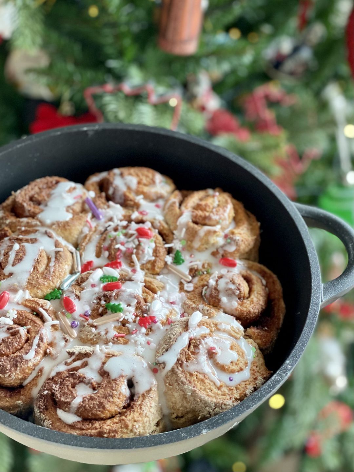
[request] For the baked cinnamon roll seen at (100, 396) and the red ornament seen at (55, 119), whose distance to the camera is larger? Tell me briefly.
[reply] the red ornament
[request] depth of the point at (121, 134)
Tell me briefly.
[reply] That's 60.8 cm.
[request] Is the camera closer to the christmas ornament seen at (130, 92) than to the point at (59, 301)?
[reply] No
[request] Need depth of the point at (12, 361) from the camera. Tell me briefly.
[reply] The depth is 50.4 cm.
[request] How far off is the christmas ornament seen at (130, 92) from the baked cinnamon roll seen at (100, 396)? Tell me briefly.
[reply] Close to 31.5 cm.
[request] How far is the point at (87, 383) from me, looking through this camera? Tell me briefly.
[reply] 50.1 cm.
